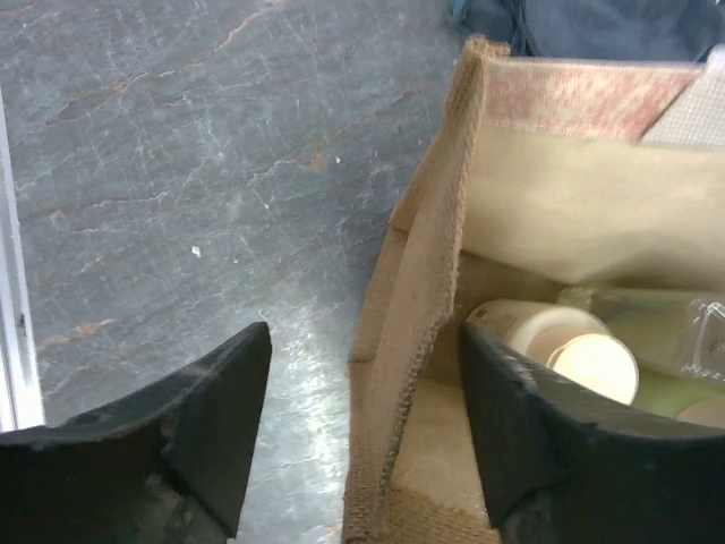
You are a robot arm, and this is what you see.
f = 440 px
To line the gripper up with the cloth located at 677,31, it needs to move twenty-four centimetres right.
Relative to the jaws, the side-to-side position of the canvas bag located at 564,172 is eight centimetres right.
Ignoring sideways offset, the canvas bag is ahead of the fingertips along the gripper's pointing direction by six centimetres.
